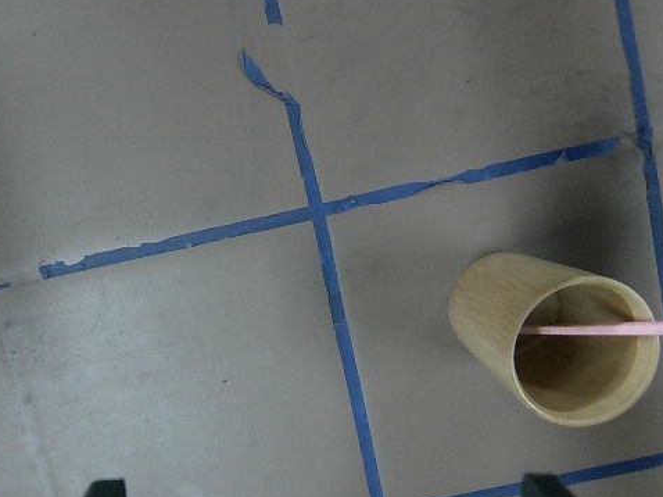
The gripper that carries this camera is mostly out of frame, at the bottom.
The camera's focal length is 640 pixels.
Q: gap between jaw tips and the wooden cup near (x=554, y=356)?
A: 327 mm.
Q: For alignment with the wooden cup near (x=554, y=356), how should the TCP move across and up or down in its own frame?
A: 178 mm right and 34 mm down.
